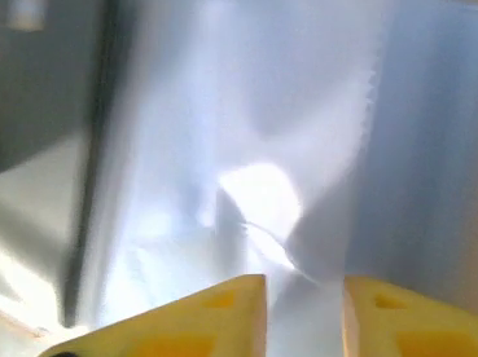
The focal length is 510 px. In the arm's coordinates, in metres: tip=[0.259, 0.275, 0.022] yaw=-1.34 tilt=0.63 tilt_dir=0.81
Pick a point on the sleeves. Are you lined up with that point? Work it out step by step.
Sleeves: pixel (277, 91)
Where the gripper would land if it went straight down: (328, 284)
Gap right in the image: about -0.010 m
Gap up in the image: about 0.040 m
Image right, in the arm's axes = (cos(yaw), sin(yaw)) = (cos(-1.34), sin(-1.34)) = (0.229, -0.973)
Image up, in the arm's axes = (-sin(yaw), cos(yaw)) = (0.973, 0.229)
Move = gap right * image right + gap up * image up = -0.010 * (0.229, -0.973) + 0.040 * (0.973, 0.229) = (0.037, 0.019) m
Goal = tip + move = (0.259, 0.275) + (0.037, 0.019) = (0.296, 0.294) m
Length of the move = sqrt(0.037^2 + 0.019^2) = 0.042 m
Lined up (within 0.02 m)? 0.042 >= 0.02, so no
